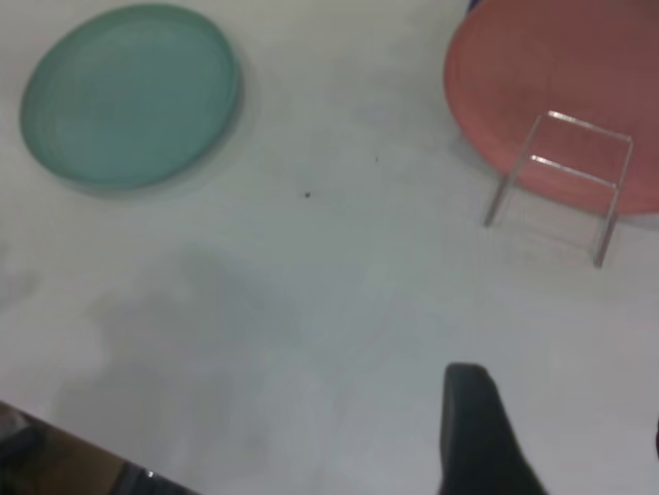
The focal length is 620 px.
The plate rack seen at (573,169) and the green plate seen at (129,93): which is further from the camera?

The green plate is further.

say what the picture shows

A white surface with a teal plate, a reddish-pink plate and a small metal wire rack, with a dark gripper finger at the bottom edge.

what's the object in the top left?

A teal green plate

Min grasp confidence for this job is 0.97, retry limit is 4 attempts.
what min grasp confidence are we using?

The minimum grasp confidence is 0.97.

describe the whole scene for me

A pale work surface takes up most of the view, with a teal plate at the upper left and a reddish-pink plate cut off at the upper right. A small metal wire rack stands in front of the pink plate. A dark gripper finger comes in from the bottom, and soft shadows fall across the lower left.

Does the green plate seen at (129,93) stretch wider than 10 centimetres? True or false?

true

